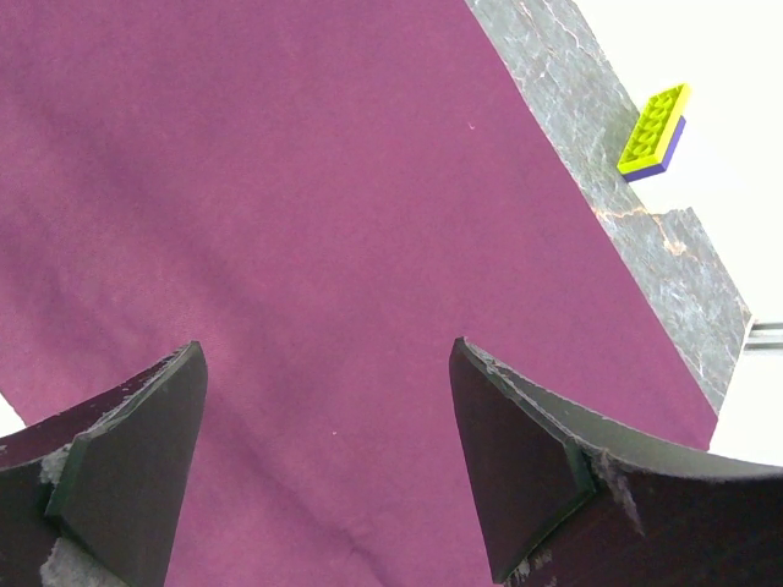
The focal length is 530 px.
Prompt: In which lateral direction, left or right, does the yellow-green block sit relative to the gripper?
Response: Right.

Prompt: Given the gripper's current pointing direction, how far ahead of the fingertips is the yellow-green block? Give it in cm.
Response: Approximately 28.1cm.

